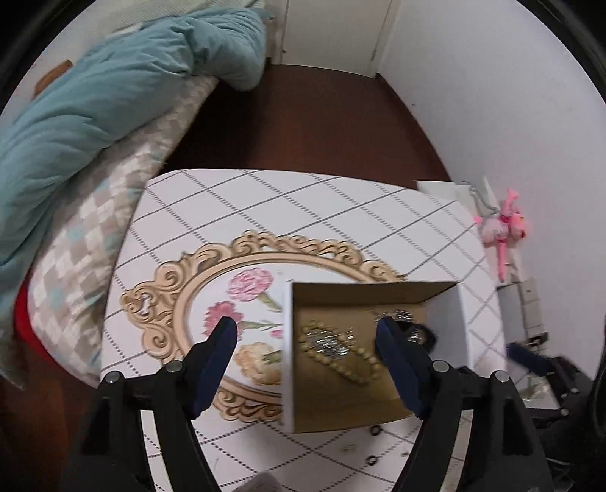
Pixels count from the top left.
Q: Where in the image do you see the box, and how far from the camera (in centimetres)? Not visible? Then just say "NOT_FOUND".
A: (286, 359), 15.6 centimeters
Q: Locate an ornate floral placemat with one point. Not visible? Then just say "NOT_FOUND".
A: (181, 302)
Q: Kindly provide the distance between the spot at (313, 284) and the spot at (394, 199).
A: 22.8 centimeters
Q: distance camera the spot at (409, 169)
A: 108.9 centimeters
